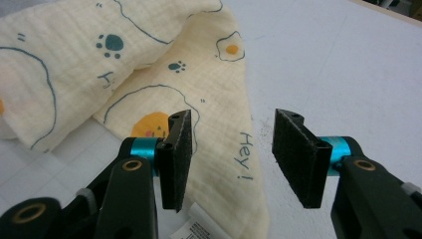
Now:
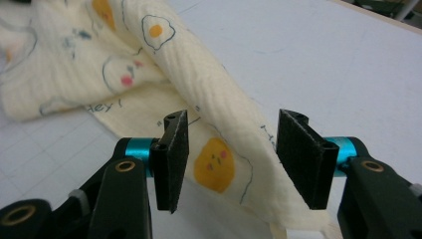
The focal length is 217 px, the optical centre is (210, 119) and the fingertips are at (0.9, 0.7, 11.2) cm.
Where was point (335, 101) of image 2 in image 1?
[315, 86]
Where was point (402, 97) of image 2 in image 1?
[379, 80]
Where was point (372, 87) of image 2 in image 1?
[351, 71]
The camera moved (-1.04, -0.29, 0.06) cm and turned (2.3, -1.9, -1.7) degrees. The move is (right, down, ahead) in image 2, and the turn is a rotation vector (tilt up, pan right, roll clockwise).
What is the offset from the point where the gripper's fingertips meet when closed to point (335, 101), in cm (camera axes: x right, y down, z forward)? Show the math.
Match in image 1: (315, 86)
Lens distortion: small
With the camera's turn undone = (315, 86) rotated by (-2.3, 1.9, 1.7) degrees = (324, 98)
Shift in x = 324 - 335 = -11 px
Pixels from centre = 324 - 210 = 114 px
Depth = (focal length * move right - pixels from centre * move ahead) / shift = (217 * (-1.04) - 114 * 0.06) / (-11) = (-225.68 - 6.84) / (-11) = -232.52 / (-11) = 21.1 cm
Right of the camera = (x - centre x) * depth / focal length = (335 - 210) * 21.1 / 217 = 12.2 cm
Down from the camera = (y - centre y) * depth / focal length = (101 - 119) * 21.1 / 217 = -1.8 cm
From the fingertips = (right, down, depth) - fingertips = (12.2, -1.8, 21.1) - (0.9, 0.7, 11.2) = (11.3, -2.5, 9.9) cm
Is that point where the fingertips would close? no
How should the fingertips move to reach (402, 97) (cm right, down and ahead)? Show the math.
Match in image 1: (379, 80)
Lens distortion: small, but the parallax is too slight for a reliable depth
Estimated depth ~ 21.9 cm
Right of the camera ~ 19.6 cm
Down from the camera ~ -2.3 cm
From the fingertips = (right, down, depth) - fingertips = (19.6, -2.3, 21.9) - (0.9, 0.7, 11.2) = (18.7, -3.0, 10.7) cm
Is that point where the fingertips would close? no
